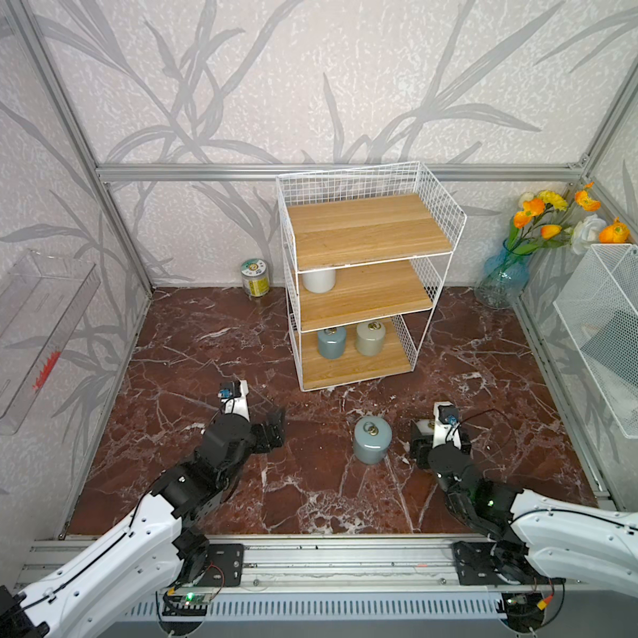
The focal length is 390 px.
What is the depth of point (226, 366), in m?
1.050
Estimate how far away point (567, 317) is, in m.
0.880
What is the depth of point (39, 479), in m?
0.802
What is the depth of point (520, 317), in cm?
118.3
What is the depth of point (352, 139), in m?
0.931
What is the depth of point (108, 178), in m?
0.957
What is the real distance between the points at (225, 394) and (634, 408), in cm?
76.0
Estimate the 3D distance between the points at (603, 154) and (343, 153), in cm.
60.6
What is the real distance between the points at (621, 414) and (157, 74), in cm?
114.0
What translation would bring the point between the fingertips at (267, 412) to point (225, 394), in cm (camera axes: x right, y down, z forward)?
-5.9, -6.0, -12.3
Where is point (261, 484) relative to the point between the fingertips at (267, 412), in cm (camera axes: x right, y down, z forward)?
-1.8, 16.4, 3.4
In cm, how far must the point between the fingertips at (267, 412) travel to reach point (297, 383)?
19.2
